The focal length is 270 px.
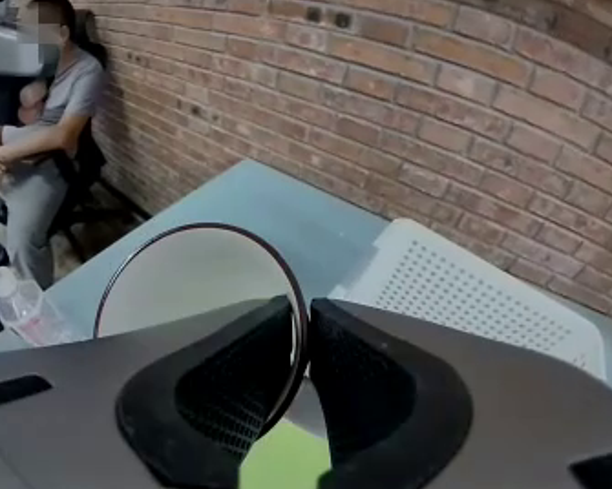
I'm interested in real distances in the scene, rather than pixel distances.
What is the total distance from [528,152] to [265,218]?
1.991 ft

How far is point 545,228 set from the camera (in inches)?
21.59

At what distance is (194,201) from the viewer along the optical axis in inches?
25.87

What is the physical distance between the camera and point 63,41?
0.63 metres

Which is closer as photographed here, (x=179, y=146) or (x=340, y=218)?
(x=340, y=218)

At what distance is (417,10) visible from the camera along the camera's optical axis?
1.252 ft

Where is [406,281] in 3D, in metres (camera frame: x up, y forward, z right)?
(-0.066, 0.461, 0.166)

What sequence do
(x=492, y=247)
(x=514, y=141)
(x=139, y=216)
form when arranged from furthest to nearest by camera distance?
(x=139, y=216), (x=492, y=247), (x=514, y=141)

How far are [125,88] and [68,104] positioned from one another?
268 mm

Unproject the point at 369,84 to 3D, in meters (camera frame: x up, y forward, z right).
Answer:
(0.341, 0.523, 0.145)

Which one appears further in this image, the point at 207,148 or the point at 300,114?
the point at 207,148

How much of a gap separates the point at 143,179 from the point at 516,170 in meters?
1.51

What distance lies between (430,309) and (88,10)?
1.67m

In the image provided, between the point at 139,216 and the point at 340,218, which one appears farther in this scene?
the point at 139,216

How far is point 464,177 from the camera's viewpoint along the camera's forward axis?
1.853 feet

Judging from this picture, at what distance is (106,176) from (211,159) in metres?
1.12

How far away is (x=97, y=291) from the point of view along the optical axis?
0.46m

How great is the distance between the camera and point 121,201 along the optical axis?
1566 mm

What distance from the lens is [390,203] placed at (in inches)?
27.43

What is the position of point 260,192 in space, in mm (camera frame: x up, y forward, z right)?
(135, 721, -122)

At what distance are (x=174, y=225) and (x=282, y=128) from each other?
37.7 cm

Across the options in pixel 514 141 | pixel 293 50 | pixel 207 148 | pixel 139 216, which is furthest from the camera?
pixel 139 216

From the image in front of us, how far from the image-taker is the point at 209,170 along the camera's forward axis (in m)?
0.96
